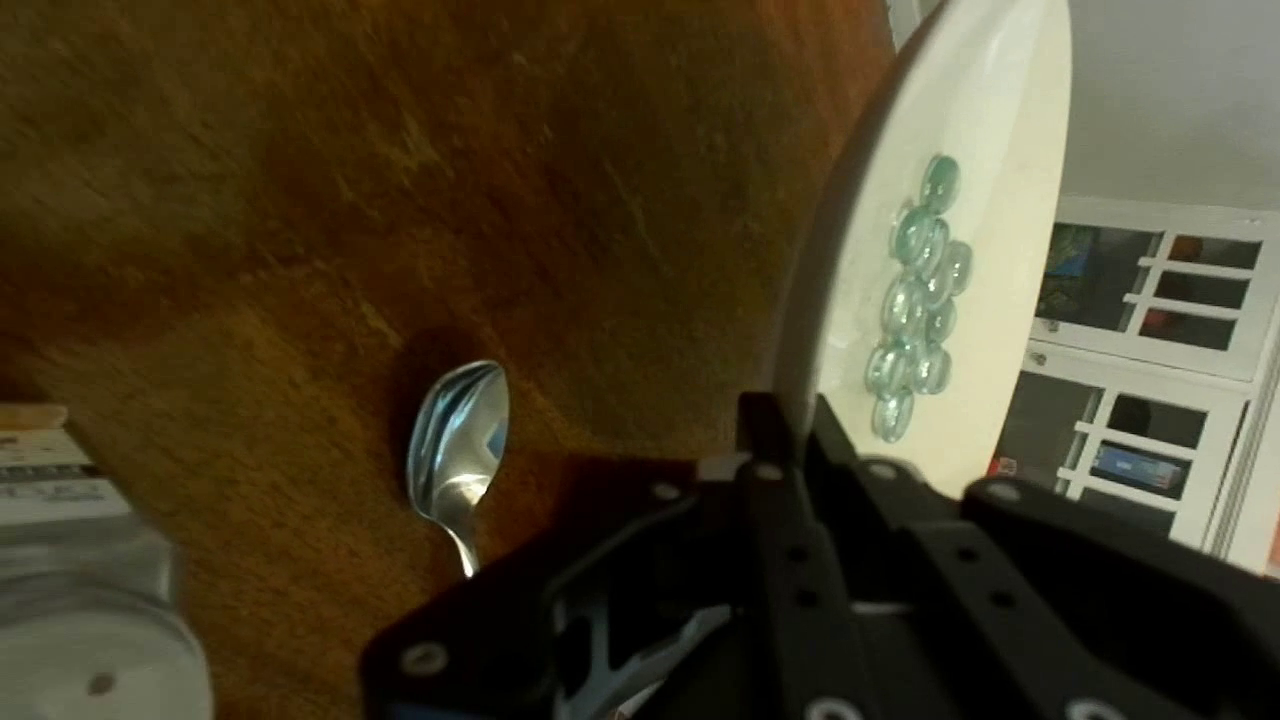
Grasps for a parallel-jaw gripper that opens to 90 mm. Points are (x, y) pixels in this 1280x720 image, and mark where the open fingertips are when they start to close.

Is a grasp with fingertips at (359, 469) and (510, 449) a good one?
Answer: Yes

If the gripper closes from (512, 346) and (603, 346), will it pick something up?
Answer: No

